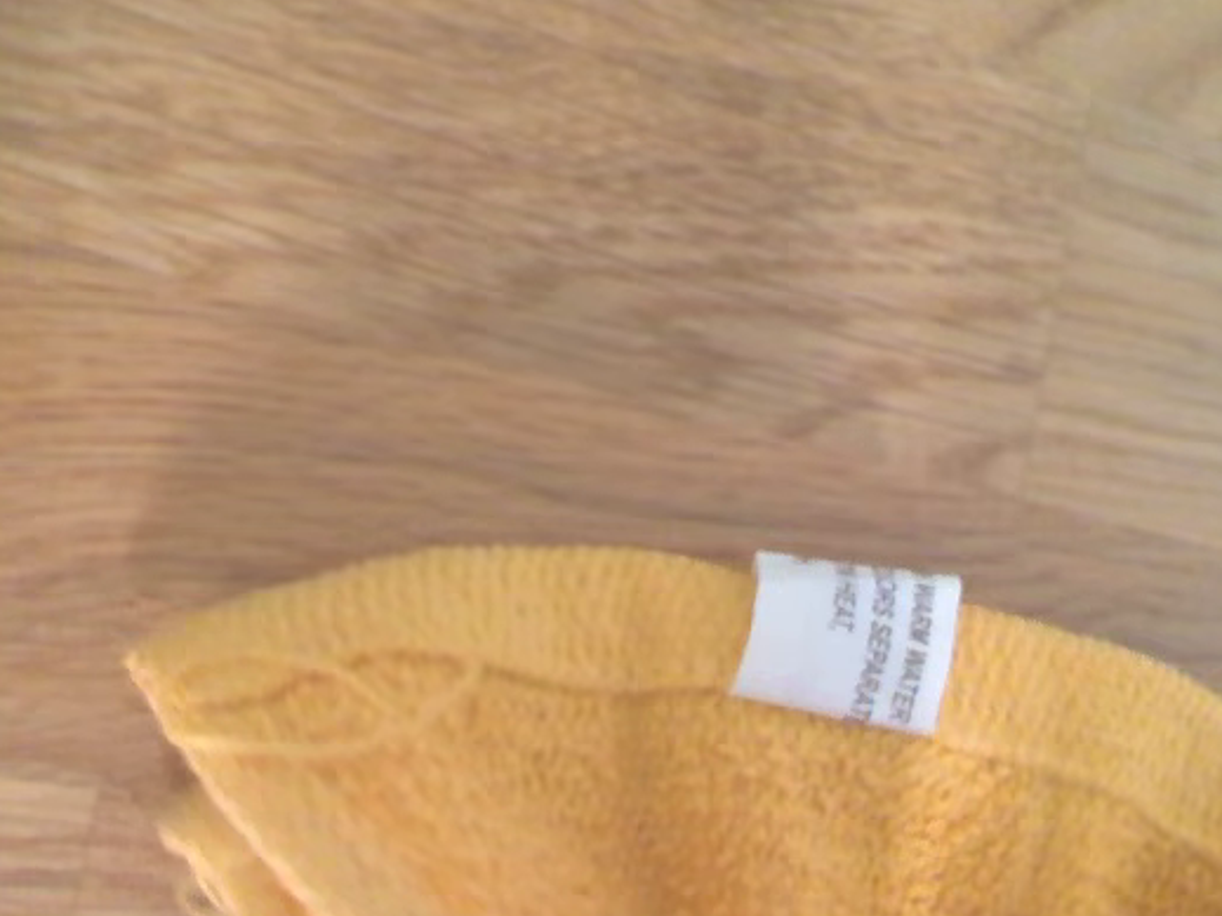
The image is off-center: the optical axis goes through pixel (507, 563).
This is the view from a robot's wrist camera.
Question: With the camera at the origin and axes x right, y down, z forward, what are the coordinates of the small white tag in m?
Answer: (0.037, 0.009, 0.152)

